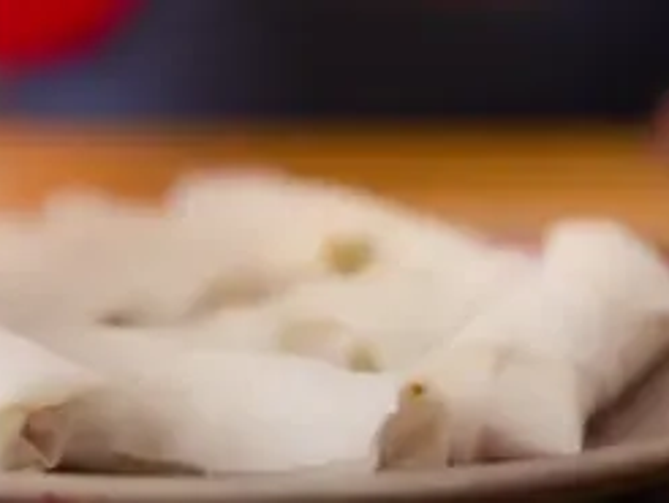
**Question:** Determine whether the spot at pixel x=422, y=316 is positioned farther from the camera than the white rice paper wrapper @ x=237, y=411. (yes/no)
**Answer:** Yes

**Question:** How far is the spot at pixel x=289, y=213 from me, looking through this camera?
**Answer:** 61.4 centimetres

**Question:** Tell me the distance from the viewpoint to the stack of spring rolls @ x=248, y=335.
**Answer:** 55.7 centimetres

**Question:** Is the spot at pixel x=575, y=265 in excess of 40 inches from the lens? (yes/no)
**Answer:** No

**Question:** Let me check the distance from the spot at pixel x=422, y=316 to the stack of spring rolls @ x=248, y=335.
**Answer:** 3.1 centimetres

